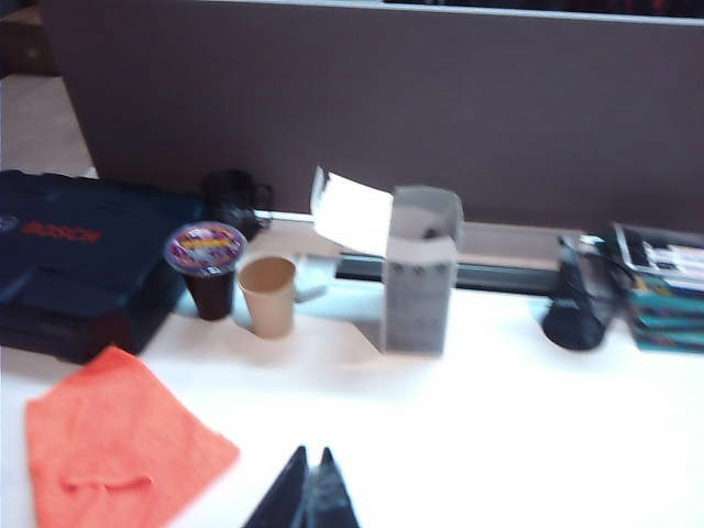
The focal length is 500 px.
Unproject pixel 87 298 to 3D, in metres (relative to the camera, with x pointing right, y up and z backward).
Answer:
(-0.317, -0.039, -0.580)

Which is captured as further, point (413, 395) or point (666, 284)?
point (666, 284)

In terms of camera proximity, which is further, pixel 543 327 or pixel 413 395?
pixel 543 327

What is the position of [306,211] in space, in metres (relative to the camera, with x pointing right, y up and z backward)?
(-0.092, 0.090, -0.836)

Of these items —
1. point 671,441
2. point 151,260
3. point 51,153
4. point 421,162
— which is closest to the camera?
point 671,441

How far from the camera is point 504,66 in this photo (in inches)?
25.16

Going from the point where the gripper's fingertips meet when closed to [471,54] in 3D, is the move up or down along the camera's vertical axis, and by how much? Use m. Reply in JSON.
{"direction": "up", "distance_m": 0.305}

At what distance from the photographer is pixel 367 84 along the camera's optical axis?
0.678 m

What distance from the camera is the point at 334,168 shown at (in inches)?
30.42

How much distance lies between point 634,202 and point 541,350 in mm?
284

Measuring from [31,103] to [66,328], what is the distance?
2795 mm

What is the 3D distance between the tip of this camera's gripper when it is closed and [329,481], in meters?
0.011

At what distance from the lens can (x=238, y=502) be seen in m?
0.495

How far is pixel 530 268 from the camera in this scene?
778 mm

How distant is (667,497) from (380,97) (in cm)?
57.4

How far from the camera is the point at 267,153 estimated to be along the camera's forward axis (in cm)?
77.0

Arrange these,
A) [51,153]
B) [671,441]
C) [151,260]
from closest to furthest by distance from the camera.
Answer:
[671,441]
[151,260]
[51,153]

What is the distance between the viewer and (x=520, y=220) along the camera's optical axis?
79.3 centimetres

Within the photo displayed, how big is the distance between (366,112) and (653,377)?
0.505 metres

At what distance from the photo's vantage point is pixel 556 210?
0.771m

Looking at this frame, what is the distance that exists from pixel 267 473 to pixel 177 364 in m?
0.193

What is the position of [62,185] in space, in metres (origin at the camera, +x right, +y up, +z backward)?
(-0.457, 0.122, -0.768)

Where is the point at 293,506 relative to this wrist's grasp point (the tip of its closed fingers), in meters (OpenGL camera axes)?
(-0.002, -0.001, 0.015)

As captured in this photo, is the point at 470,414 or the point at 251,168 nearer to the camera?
the point at 470,414

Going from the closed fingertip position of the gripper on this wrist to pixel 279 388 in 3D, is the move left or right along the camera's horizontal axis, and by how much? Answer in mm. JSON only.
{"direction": "left", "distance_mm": 88}

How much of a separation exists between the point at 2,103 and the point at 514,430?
128.15 inches

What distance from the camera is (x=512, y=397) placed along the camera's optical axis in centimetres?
59.1
